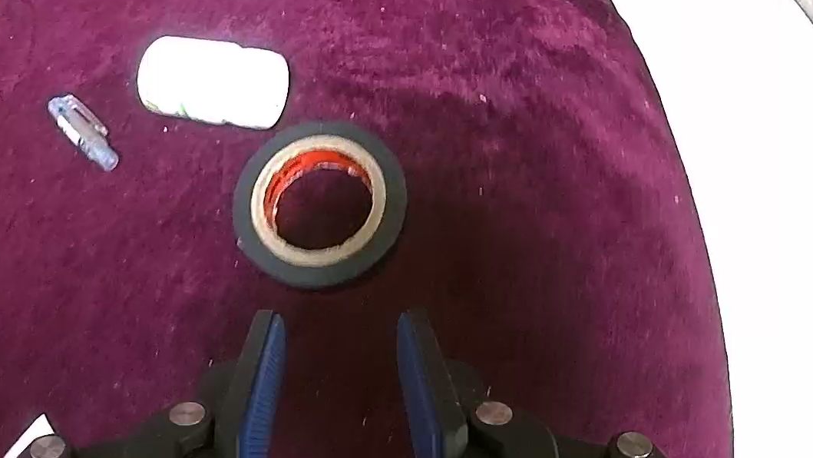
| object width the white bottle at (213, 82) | 35 mm. |
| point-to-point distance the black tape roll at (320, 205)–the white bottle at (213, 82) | 64 mm. |
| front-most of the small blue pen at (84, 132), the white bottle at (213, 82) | The white bottle. |
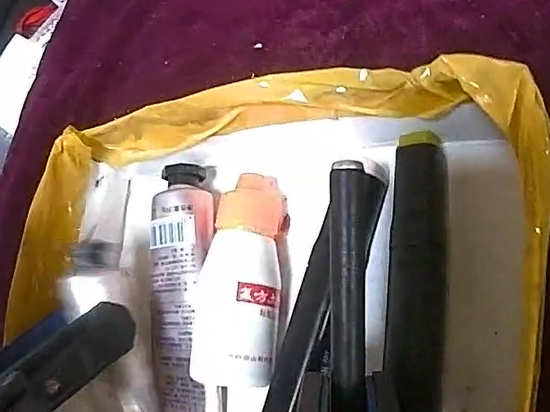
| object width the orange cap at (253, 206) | 23 mm. |
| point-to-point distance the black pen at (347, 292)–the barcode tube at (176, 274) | 78 mm. |
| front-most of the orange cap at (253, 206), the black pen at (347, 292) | The black pen. |
